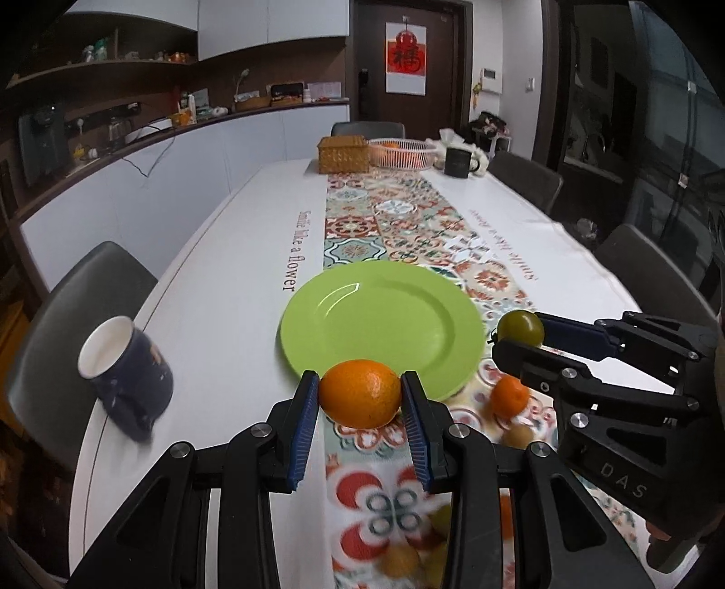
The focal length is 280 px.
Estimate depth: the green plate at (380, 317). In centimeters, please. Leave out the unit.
32.0

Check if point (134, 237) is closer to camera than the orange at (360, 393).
No

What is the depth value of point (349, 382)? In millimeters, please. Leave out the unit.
108

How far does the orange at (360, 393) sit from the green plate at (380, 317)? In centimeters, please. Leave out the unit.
21.7

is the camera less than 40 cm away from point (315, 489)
Yes

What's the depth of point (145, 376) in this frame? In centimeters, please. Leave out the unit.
19.6

